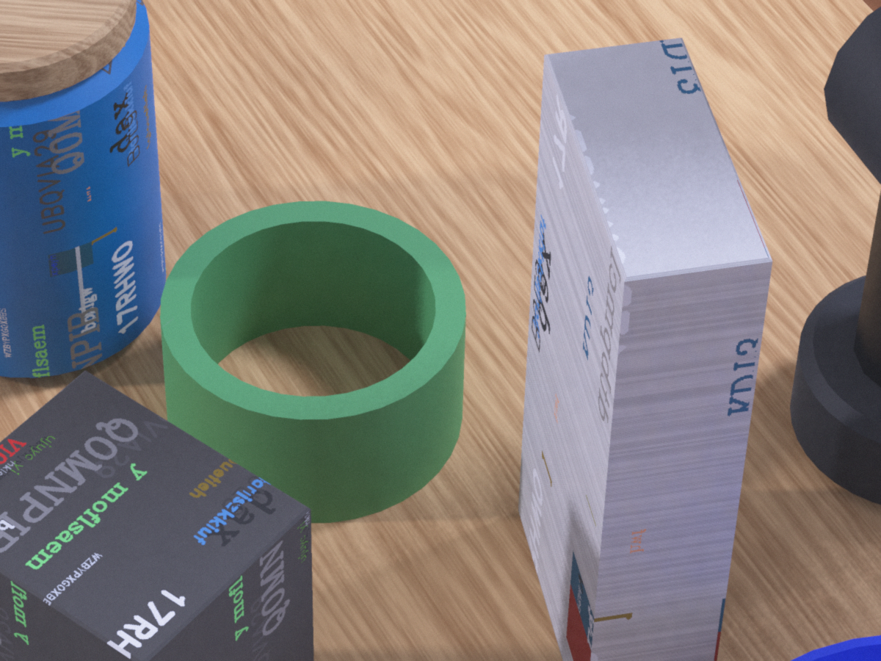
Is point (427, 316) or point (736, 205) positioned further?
point (427, 316)

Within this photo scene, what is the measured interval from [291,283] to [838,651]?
23.4cm

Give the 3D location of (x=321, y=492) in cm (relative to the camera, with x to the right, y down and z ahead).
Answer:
(-3.7, 5.0, 91.3)

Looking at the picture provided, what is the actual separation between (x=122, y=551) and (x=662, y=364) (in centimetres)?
14.5

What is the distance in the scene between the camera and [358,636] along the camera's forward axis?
893mm

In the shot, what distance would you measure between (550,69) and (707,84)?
290mm

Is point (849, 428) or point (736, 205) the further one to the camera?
point (849, 428)

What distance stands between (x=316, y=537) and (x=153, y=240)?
0.11m

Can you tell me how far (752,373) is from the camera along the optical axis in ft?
2.52

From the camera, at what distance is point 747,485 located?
36.93 inches

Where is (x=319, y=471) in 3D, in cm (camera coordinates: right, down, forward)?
(-3.7, 4.3, 90.6)

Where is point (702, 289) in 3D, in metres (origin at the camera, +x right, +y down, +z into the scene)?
(0.066, -0.010, 0.743)

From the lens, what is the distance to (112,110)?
0.90 meters

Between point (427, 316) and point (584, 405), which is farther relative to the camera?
point (427, 316)

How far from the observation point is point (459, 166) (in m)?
1.04

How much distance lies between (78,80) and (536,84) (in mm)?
235

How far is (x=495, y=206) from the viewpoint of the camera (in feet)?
3.36

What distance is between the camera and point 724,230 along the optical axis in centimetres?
74.7

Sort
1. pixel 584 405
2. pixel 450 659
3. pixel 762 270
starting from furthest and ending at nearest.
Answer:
pixel 450 659 > pixel 584 405 > pixel 762 270

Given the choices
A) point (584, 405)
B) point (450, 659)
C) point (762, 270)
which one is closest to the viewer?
point (762, 270)

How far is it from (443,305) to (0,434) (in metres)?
0.15

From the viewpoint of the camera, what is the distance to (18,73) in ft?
2.85

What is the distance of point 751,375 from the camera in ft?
2.53
